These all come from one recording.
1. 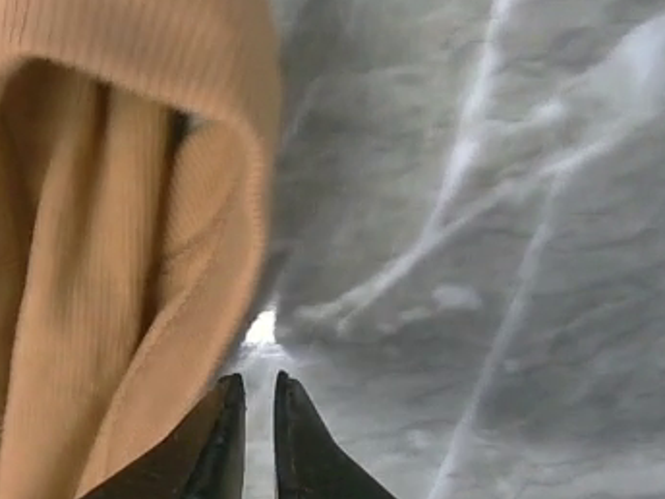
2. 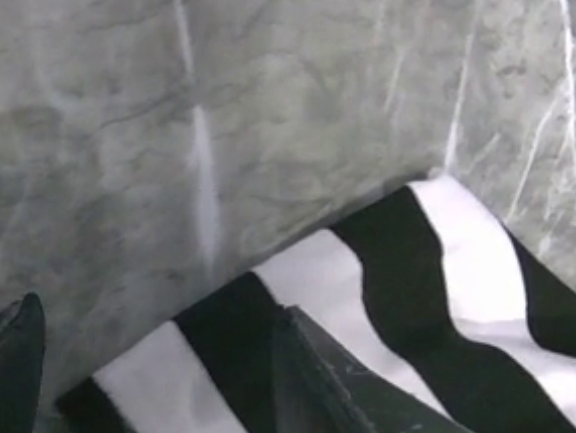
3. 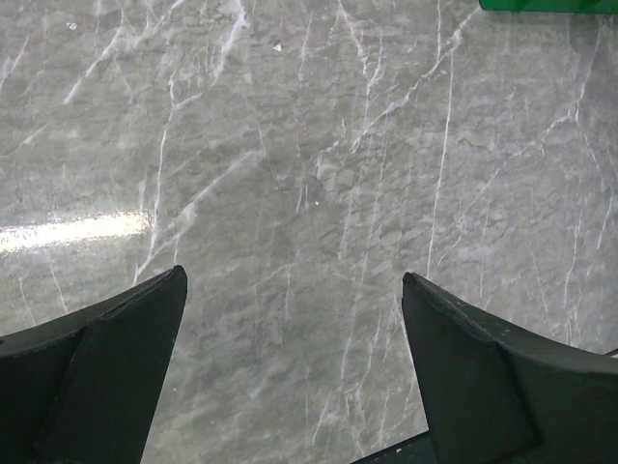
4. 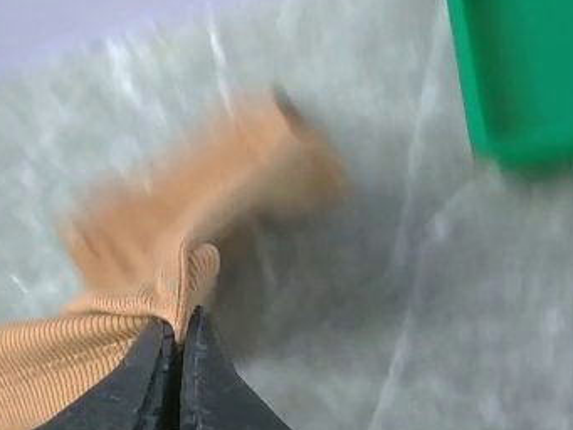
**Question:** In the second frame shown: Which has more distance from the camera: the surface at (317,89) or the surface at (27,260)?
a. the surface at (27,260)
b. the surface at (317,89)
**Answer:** b. the surface at (317,89)

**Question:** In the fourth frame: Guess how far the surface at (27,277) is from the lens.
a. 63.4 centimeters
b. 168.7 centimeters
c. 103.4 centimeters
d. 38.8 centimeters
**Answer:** a. 63.4 centimeters

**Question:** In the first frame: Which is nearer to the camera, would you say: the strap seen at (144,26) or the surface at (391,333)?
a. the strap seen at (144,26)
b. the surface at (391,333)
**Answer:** a. the strap seen at (144,26)

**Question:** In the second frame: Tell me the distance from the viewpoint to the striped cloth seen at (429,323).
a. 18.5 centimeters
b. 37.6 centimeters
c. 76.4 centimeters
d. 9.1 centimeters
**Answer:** a. 18.5 centimeters

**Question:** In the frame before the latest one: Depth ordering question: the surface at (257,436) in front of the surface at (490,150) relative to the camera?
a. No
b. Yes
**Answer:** b. Yes

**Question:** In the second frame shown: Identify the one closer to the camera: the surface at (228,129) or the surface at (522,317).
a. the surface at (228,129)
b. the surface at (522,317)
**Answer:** a. the surface at (228,129)

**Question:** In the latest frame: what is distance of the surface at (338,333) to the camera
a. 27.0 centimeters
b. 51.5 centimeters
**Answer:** b. 51.5 centimeters

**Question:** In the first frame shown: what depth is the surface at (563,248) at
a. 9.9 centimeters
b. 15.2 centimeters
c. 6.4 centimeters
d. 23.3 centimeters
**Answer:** b. 15.2 centimeters

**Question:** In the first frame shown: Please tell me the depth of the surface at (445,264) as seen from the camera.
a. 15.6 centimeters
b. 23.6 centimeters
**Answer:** a. 15.6 centimeters

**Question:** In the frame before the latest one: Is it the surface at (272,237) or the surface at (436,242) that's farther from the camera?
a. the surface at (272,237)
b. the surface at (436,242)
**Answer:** b. the surface at (436,242)

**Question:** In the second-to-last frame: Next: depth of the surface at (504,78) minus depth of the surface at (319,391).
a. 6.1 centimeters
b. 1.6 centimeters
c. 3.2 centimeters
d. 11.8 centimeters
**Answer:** d. 11.8 centimeters

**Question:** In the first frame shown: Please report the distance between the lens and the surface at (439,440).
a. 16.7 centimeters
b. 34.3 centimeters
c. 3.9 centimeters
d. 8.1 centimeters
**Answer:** a. 16.7 centimeters

